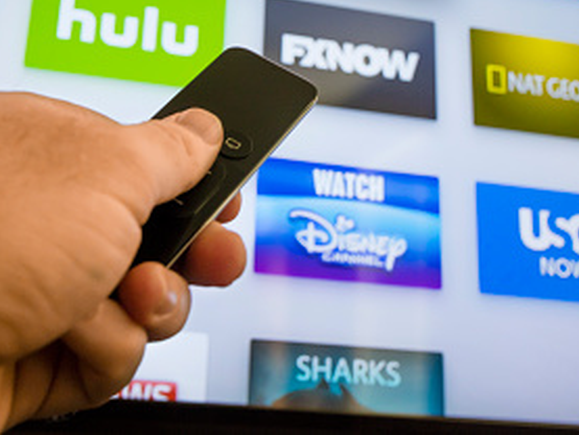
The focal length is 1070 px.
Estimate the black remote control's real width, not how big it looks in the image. My estimate is 4.3 centimeters.
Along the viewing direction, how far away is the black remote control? Close to 39.7 centimeters.
